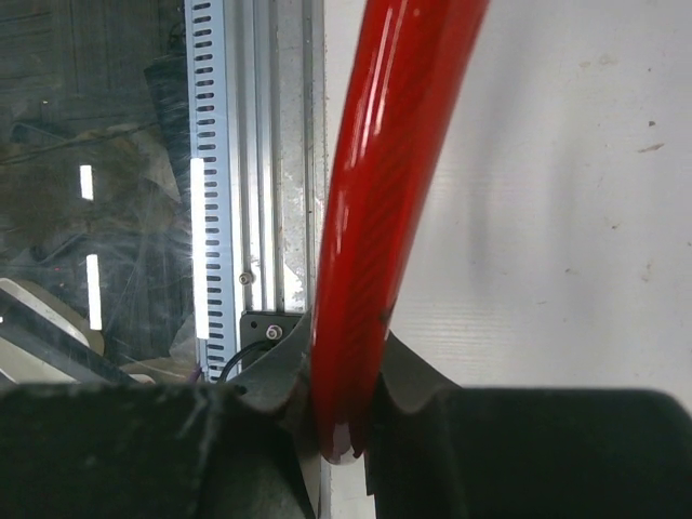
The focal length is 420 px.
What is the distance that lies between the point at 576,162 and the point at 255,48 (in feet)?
0.89

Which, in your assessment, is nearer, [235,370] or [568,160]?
[568,160]

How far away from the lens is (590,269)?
0.993 ft

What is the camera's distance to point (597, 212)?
0.30 metres

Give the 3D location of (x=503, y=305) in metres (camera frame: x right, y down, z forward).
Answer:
(0.119, 0.033, 0.321)

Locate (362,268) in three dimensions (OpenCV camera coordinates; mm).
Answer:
(2, 1, 65)

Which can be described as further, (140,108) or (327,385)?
(140,108)

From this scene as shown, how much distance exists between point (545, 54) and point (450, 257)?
159 millimetres

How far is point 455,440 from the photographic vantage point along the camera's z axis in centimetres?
3.5

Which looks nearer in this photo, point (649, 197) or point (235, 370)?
point (649, 197)

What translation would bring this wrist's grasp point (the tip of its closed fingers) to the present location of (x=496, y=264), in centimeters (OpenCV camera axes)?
(11.5, -1.6, 17.0)

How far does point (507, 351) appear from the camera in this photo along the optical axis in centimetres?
32.4

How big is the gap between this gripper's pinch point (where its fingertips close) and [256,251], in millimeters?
239

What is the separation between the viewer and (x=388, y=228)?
2.44 inches

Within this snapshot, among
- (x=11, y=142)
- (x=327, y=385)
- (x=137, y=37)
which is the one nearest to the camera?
(x=327, y=385)

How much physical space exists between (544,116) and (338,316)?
0.29 metres

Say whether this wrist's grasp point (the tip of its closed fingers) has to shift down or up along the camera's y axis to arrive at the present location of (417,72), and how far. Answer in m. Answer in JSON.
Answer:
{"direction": "up", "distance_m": 0.041}

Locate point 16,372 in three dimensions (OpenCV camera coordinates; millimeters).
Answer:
(-371, 123, 467)

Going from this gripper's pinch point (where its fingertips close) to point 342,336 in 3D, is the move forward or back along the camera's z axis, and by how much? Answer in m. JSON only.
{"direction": "back", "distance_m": 0.076}

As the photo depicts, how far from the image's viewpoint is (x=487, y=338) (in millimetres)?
327

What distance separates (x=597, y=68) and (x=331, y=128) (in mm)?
195

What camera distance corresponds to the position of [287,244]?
14.40 inches

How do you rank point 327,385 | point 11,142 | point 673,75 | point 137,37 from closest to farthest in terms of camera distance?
point 327,385, point 673,75, point 137,37, point 11,142

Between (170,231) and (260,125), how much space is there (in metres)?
0.13

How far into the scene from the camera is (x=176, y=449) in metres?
0.03

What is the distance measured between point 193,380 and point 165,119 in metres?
0.24

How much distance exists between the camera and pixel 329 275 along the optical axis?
2.64 inches
